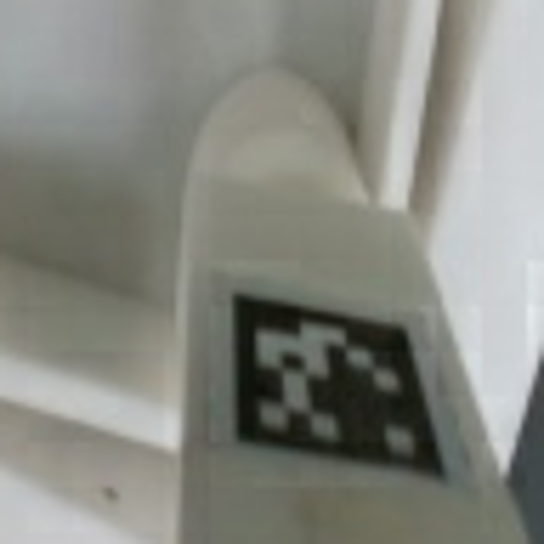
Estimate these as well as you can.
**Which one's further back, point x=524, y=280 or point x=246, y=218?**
Point x=524, y=280

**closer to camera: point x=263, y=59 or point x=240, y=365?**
Point x=240, y=365

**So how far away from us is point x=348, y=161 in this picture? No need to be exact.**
0.14 meters

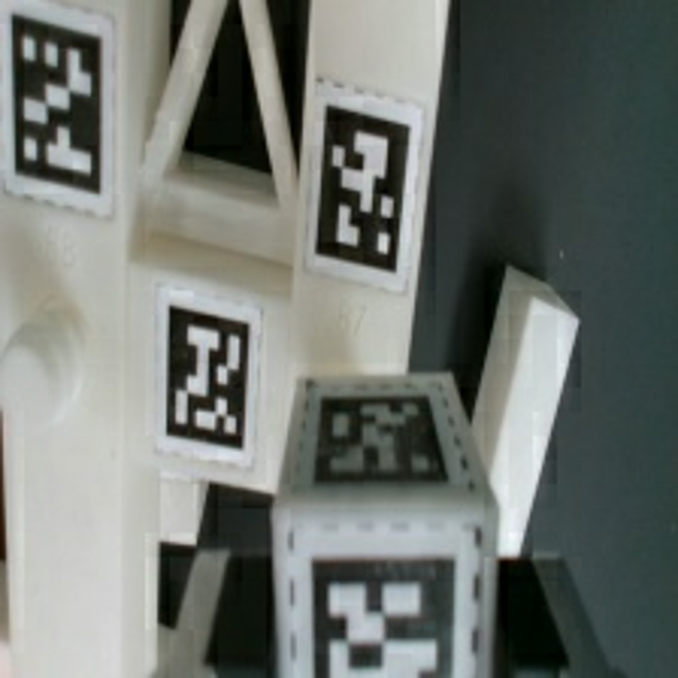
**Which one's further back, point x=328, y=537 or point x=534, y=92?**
Point x=534, y=92

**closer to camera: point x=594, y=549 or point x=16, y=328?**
Point x=16, y=328

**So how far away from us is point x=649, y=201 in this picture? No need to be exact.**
0.21 meters

